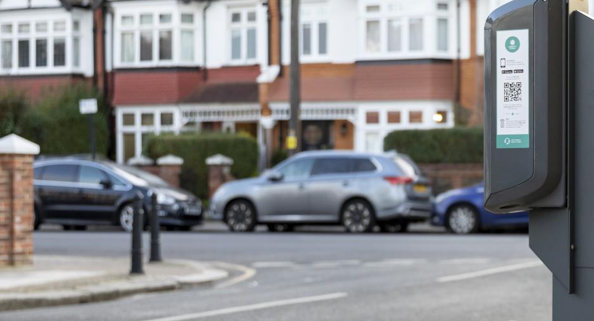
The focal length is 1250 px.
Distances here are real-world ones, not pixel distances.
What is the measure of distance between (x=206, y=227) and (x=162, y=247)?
6922 millimetres

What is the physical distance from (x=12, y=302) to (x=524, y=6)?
9514mm

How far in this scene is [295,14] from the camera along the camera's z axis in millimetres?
29703

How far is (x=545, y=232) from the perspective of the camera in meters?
3.86

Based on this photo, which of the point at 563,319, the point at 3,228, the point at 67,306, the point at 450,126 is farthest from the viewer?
the point at 450,126

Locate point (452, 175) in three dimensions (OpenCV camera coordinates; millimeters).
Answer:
(3841, 362, 30816)

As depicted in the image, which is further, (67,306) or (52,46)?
(52,46)

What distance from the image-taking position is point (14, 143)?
16203mm

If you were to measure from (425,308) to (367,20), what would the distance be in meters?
27.0

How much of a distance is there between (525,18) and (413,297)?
9.04 meters

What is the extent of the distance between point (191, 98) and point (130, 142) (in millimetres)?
2801

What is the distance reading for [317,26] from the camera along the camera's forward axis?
39950 mm

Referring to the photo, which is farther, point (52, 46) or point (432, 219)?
point (52, 46)

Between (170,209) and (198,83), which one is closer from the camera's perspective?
(170,209)

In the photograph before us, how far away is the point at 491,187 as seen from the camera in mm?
3878

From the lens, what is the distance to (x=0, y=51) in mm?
43903

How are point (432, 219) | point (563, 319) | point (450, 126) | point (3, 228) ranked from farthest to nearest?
point (450, 126), point (432, 219), point (3, 228), point (563, 319)

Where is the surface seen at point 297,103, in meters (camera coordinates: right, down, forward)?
(0.03, -1.38, 30.25)

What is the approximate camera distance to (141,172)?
28.2 meters

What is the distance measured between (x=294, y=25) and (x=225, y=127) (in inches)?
459

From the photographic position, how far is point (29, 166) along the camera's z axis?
16453 mm

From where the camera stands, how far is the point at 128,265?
55.2ft

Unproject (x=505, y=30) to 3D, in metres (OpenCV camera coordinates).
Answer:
(0.65, -0.40, 3.84)
